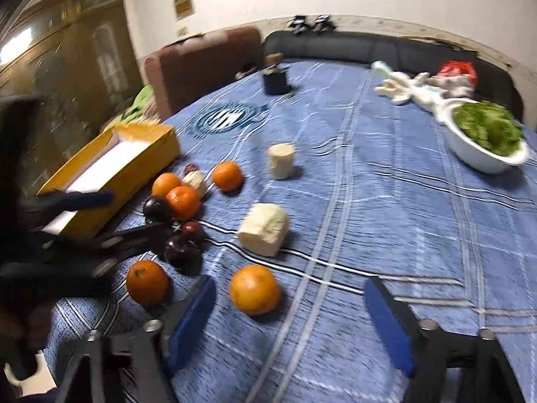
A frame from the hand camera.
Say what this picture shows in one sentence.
A gripper reaches over a table with a blue cloth, where small orange fruits, dark round fruits and pale chunks are laid out near an open box and a bowl of greens.
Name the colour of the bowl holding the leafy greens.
The bowl is white.
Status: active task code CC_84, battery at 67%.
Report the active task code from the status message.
The active task code is CC_84.
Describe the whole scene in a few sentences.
A table covered with a blue, denim-like cloth with pale stripes holds several orange fruits, dark round fruits and pale cut pieces. An open yellow-orange box sits on the left, a dark container stands towards the back, and a white bowl of leafy greens is on the right. Dark gripper parts with blue pads show in the foreground, and brown and black seating is behind the table.
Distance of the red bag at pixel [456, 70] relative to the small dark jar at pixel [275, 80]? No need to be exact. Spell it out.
Eighty-nine centimetres.
